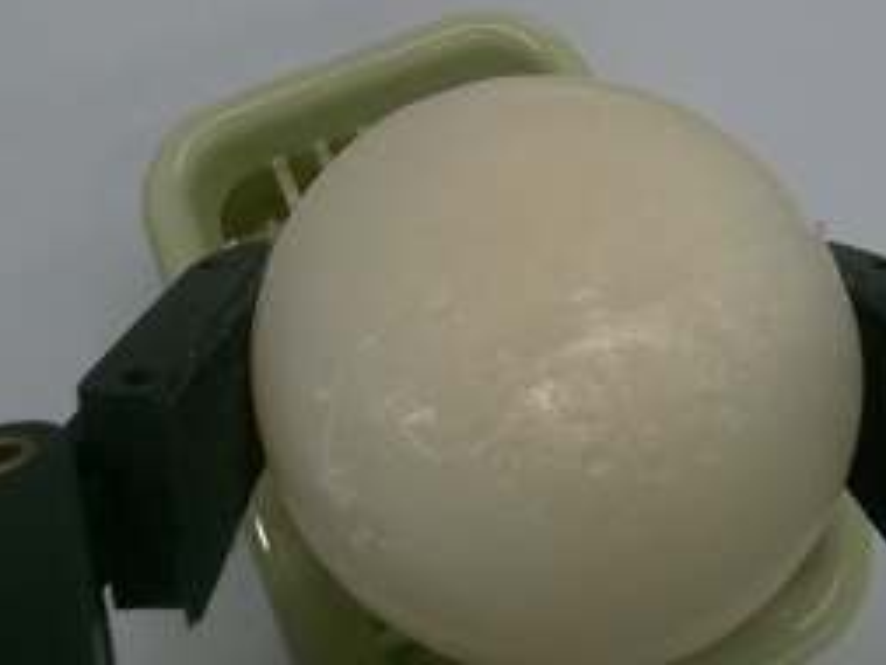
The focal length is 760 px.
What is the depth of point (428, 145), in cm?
8.1
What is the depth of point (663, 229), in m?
0.074
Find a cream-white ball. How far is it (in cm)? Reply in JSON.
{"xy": [562, 369], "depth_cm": 6.8}
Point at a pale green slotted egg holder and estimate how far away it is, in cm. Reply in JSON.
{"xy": [246, 152], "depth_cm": 14.2}
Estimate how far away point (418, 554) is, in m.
0.066
